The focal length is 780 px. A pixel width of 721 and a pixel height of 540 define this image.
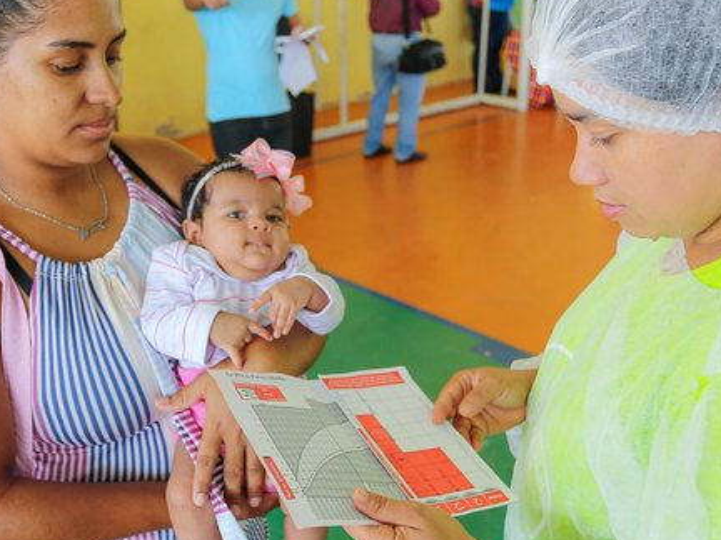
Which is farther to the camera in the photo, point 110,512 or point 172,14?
point 172,14

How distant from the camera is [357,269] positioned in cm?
466

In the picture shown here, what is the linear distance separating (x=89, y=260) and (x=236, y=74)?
399cm

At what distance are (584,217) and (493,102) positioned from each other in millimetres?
4032

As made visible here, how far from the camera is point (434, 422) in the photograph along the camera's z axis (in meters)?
1.36

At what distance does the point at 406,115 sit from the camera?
6774mm

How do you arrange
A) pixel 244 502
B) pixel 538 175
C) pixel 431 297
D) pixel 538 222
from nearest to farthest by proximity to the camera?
pixel 244 502 < pixel 431 297 < pixel 538 222 < pixel 538 175

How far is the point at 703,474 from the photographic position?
80 centimetres

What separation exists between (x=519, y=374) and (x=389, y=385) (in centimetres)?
24

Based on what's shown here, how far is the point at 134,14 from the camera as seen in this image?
6871mm

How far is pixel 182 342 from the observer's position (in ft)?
4.25

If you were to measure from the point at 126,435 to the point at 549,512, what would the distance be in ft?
2.25

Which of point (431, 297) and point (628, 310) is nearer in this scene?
point (628, 310)

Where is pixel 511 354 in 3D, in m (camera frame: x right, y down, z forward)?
(0.71, 0.39, 3.69)

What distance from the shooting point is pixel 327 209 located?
5.71 meters

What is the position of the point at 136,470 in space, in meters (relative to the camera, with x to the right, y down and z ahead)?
(-0.38, 0.34, 1.32)

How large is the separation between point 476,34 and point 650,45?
9591mm

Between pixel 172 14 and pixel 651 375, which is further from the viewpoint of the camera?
pixel 172 14

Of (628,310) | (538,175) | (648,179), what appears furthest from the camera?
(538,175)

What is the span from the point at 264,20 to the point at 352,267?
1.79m

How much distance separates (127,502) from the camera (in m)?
1.23

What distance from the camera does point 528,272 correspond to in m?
4.60

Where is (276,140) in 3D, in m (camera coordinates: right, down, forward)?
(-0.59, -0.90, 5.35)
